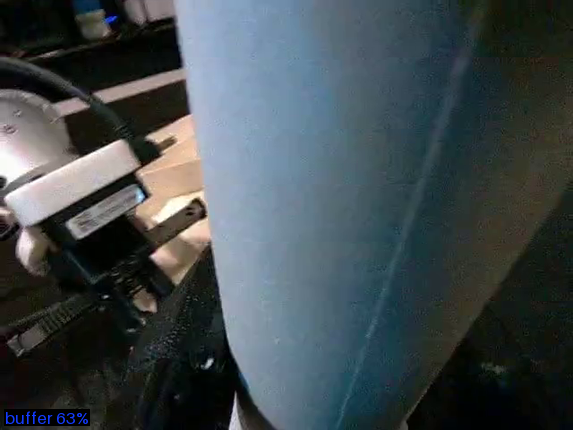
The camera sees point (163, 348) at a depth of 72mm.
